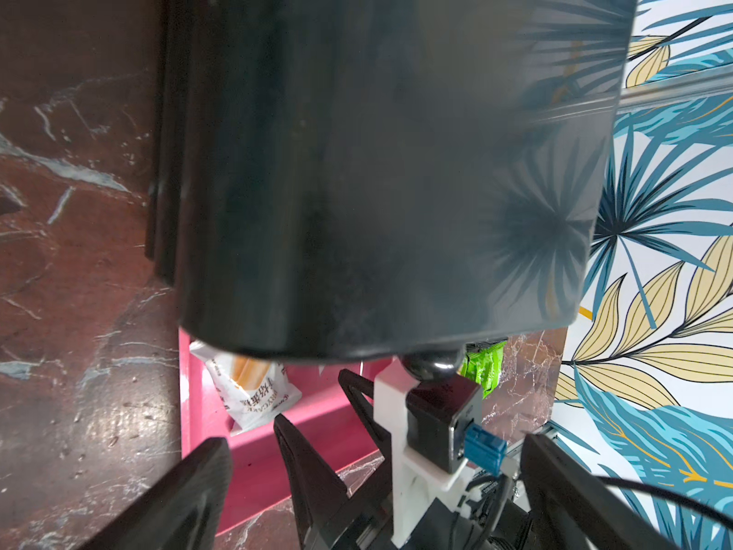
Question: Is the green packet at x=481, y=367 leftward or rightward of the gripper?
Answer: right

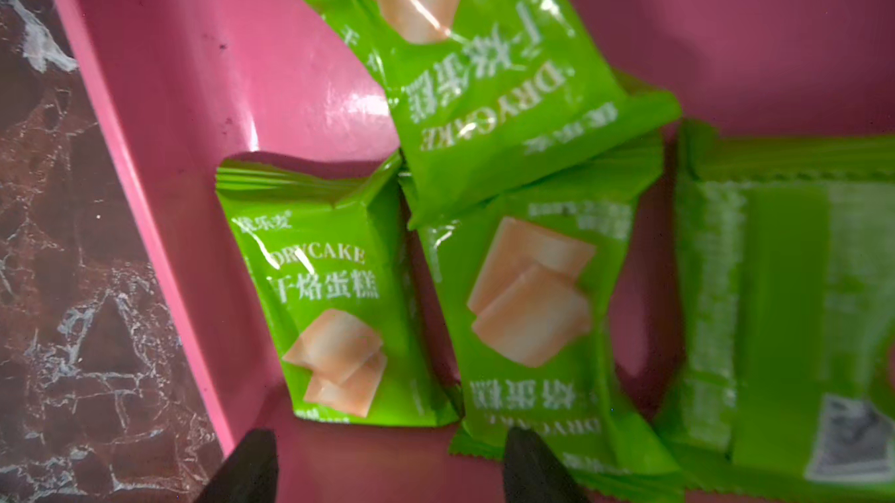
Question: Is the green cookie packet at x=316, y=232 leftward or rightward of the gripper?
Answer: left

